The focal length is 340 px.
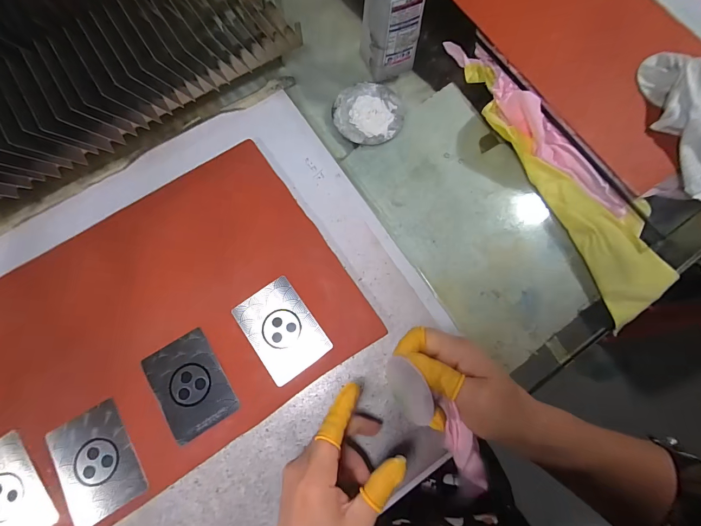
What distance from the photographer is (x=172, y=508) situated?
0.294m

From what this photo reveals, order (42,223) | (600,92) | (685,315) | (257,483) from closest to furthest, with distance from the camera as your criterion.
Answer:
(257,483), (42,223), (600,92), (685,315)

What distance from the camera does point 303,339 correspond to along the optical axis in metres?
0.325

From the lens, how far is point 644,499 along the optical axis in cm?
25.3

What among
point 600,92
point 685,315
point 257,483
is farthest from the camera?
point 685,315

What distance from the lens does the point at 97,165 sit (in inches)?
14.81

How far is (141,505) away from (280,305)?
20.8 cm

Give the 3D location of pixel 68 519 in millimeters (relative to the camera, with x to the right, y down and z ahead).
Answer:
(-239, 217, 284)

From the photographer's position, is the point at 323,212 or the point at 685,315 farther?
the point at 685,315

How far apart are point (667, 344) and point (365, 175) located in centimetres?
132.8

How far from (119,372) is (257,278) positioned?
154 millimetres

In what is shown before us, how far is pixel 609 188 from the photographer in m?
0.365

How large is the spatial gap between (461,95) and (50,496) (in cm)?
58.6

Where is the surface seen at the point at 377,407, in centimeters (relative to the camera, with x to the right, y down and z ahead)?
(2.5, 13.8, 32.0)

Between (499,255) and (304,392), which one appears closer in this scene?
(304,392)

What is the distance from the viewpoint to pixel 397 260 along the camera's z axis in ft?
1.169

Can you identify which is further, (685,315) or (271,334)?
(685,315)

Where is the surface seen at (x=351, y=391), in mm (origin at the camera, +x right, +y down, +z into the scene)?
(0, 104, 270)

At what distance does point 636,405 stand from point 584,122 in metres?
1.113

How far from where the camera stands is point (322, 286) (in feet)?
1.120

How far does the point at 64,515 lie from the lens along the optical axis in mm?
284

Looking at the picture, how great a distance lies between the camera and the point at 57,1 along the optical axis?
1.037 ft

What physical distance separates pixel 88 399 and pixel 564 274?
0.491 m
